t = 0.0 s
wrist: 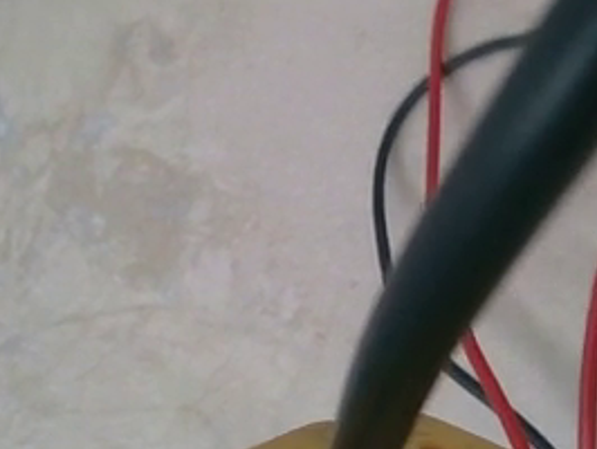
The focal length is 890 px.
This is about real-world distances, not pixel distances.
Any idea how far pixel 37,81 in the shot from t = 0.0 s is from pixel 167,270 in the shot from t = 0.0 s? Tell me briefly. 94 mm
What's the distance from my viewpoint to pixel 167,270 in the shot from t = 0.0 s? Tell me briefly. Depth: 279 mm.
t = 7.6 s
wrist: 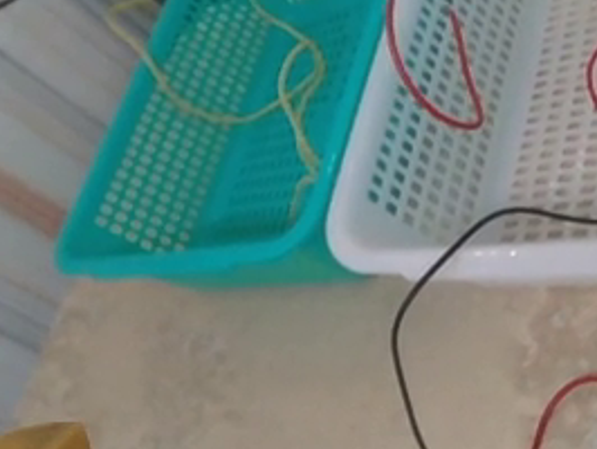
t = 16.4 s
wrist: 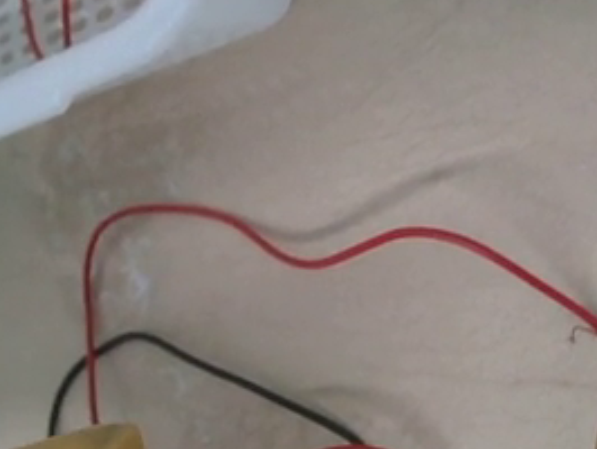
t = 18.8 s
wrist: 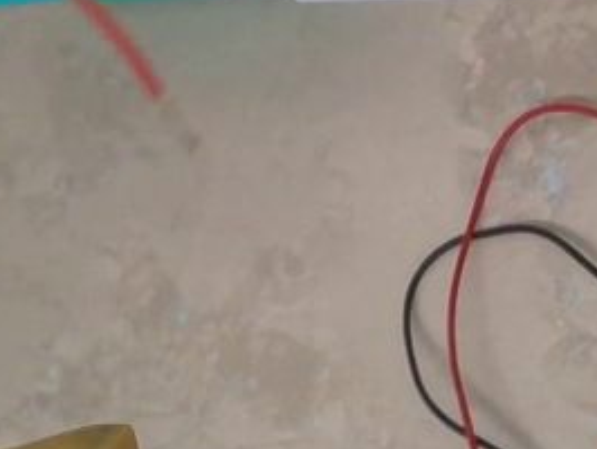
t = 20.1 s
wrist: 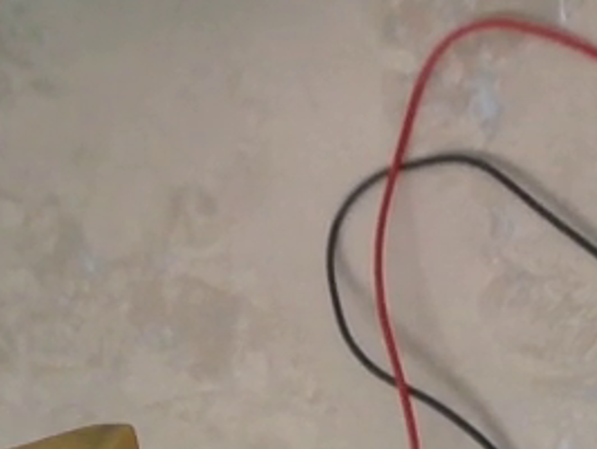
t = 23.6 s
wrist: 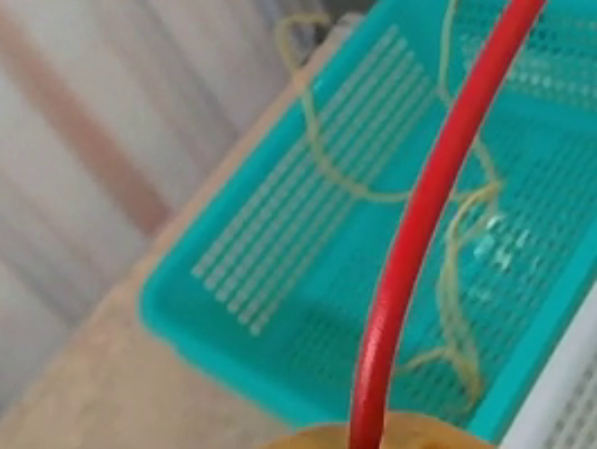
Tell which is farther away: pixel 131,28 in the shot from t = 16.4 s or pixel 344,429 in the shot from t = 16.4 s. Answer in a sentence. My answer is pixel 344,429 in the shot from t = 16.4 s.
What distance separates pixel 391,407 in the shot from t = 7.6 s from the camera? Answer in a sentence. That's 537 mm.
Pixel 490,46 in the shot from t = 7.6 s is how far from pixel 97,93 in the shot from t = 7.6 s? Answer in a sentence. They're about 517 mm apart.
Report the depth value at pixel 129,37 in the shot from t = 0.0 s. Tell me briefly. 295 mm or so.
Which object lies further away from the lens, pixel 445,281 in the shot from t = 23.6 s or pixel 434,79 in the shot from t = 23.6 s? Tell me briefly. Probably pixel 434,79 in the shot from t = 23.6 s.
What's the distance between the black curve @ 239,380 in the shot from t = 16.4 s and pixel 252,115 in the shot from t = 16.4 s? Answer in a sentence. I'd say 101 mm.
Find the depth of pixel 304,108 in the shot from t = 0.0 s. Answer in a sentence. It's 251 mm away.
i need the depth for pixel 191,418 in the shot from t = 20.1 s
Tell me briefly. 397 mm, roughly.
